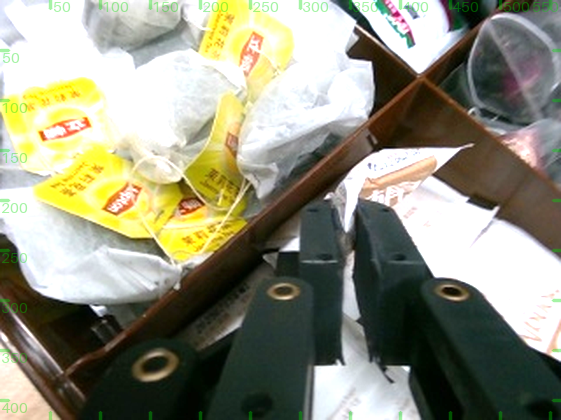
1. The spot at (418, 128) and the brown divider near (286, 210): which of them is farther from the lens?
the spot at (418, 128)
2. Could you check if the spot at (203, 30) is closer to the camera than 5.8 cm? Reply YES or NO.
NO
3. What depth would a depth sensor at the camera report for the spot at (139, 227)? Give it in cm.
roughly 10.5 cm
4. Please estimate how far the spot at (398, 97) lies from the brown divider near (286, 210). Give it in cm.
roughly 5.2 cm
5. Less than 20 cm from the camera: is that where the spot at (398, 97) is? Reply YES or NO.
YES
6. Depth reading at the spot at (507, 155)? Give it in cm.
roughly 11.8 cm
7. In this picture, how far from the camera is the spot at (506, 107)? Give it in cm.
roughly 14.0 cm
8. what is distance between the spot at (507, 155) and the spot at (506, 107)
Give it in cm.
roughly 3.4 cm
